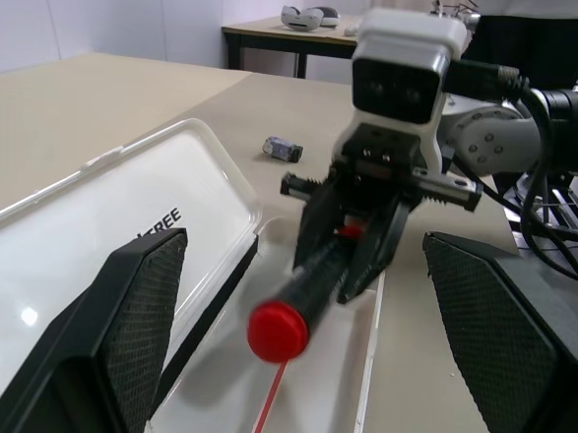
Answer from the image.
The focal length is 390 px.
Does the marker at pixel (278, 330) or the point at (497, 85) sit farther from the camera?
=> the point at (497, 85)
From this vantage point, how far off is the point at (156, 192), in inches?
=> approximately 9.1in
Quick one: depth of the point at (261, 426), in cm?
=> approximately 16.9cm
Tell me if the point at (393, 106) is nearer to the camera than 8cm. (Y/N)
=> N
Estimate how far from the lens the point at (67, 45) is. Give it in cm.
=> approximately 77.7cm
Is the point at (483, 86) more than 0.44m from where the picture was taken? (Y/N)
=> N
